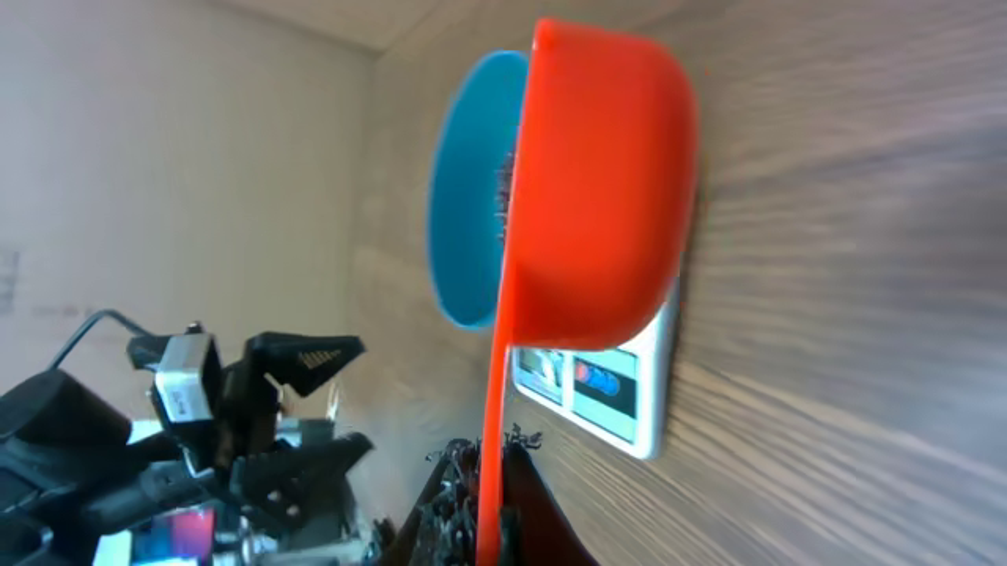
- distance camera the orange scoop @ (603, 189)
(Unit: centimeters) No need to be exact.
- 9 cm.
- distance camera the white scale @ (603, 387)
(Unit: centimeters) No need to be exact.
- 32 cm.
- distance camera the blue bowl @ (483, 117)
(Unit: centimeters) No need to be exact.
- 36 cm.
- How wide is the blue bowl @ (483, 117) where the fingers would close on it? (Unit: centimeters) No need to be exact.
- roughly 5 cm
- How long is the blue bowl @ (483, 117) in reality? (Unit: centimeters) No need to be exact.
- 17 cm, roughly.
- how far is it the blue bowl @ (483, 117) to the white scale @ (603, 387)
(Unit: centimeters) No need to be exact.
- Roughly 20 cm in a straight line.
